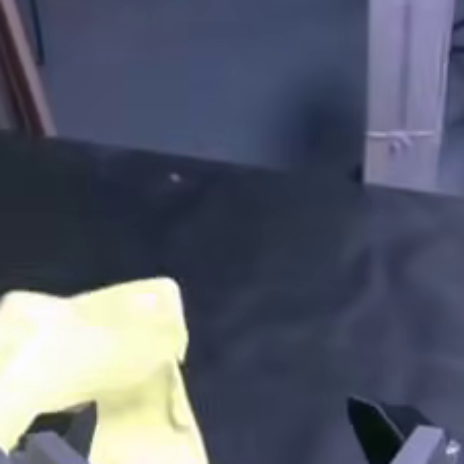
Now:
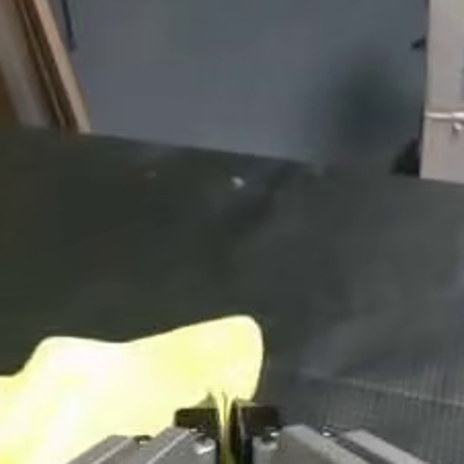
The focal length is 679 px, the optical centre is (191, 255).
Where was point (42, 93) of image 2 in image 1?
[11, 104]
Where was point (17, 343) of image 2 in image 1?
out of view
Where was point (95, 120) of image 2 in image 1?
[61, 126]
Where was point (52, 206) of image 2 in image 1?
[17, 194]
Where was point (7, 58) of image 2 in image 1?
out of view
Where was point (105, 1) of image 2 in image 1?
[76, 18]
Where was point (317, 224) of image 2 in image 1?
[235, 211]
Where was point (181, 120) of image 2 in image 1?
[146, 134]
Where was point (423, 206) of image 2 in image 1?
[321, 197]
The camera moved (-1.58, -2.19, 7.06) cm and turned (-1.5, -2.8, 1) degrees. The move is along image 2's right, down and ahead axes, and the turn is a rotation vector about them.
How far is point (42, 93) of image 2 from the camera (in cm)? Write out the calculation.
Match in image 1: (11, 104)
Lens distortion: small
With the camera's turn undone = (11, 104) rotated by (1.5, 2.8, -1) degrees = (42, 90)
Parallax in y = 90 - 93 = -3 px, too small to triangulate
Estimated depth: about 119.7 cm
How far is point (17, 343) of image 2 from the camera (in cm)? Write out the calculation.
Match in image 1: out of view, so can't triangulate
Estimated depth: about 29.4 cm
